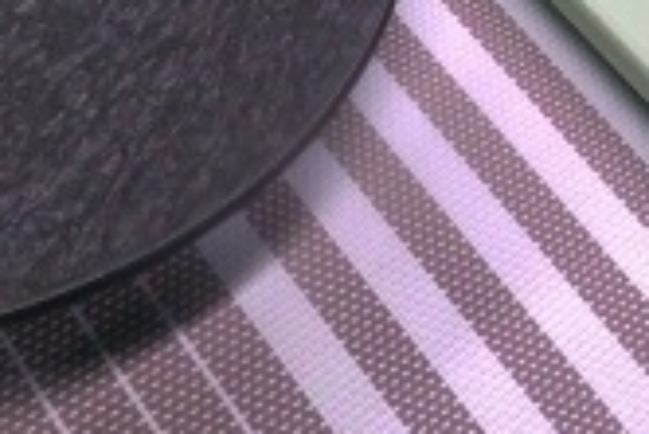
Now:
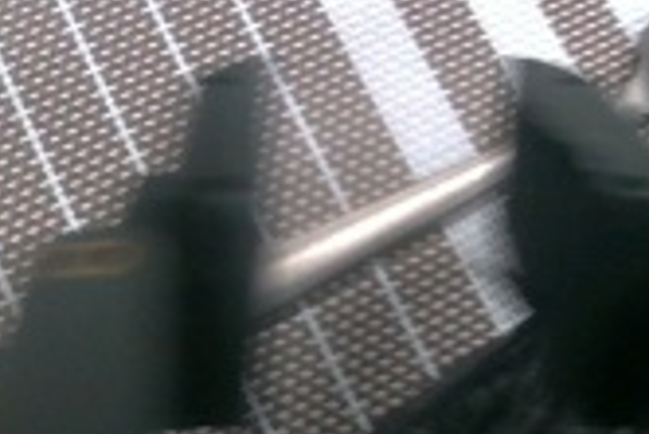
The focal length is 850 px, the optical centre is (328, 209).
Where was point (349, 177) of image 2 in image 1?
out of view
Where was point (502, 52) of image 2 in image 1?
out of view
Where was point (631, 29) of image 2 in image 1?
out of view
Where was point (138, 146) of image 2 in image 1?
out of view
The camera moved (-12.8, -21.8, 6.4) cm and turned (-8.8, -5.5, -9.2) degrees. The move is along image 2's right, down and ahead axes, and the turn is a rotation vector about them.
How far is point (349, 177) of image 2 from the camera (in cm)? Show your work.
In image 1: out of view, so can't triangulate
Depth ≈ 13.3 cm
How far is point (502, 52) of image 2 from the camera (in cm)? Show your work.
In image 1: out of view, so can't triangulate
Depth ≈ 14.0 cm
